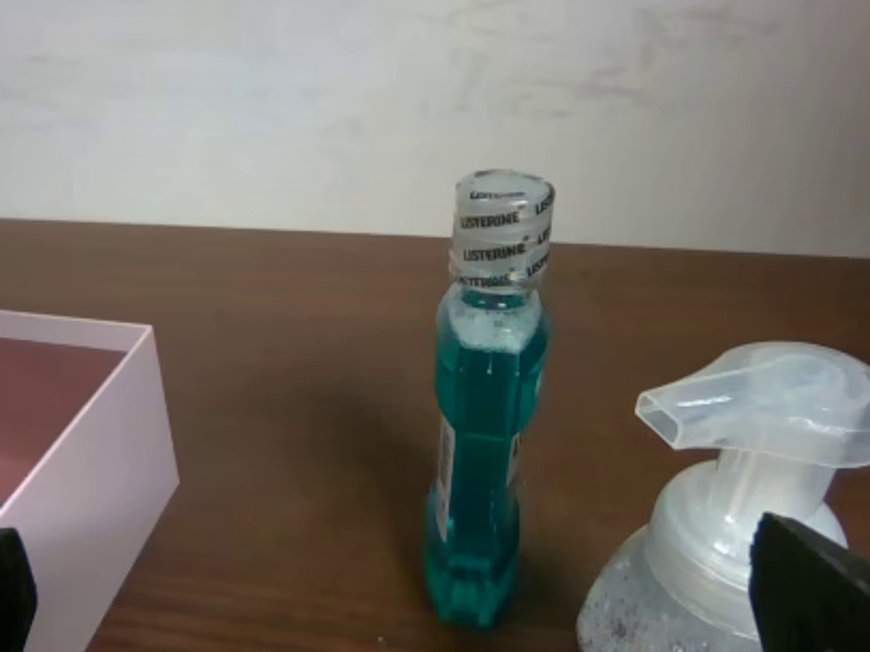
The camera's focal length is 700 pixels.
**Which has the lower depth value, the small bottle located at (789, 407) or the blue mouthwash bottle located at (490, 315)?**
small bottle

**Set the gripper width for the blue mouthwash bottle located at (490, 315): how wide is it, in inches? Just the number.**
1.3

